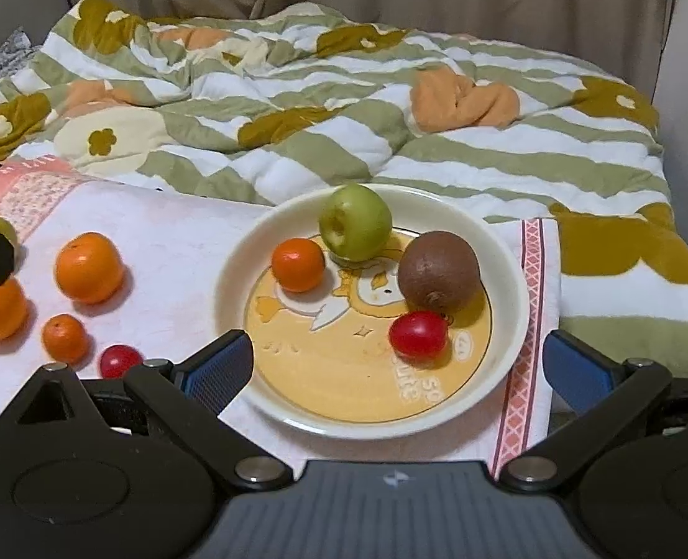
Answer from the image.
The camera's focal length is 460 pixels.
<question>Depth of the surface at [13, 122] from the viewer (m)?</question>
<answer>about 0.912m</answer>
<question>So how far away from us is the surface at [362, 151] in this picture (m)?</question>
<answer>about 0.721m</answer>
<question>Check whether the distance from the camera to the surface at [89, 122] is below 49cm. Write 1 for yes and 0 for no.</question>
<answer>0</answer>
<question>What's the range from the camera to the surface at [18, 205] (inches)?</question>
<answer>about 16.9in</answer>
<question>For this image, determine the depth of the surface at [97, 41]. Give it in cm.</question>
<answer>about 100.3cm</answer>
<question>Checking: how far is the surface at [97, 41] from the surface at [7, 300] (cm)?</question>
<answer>about 104.3cm</answer>
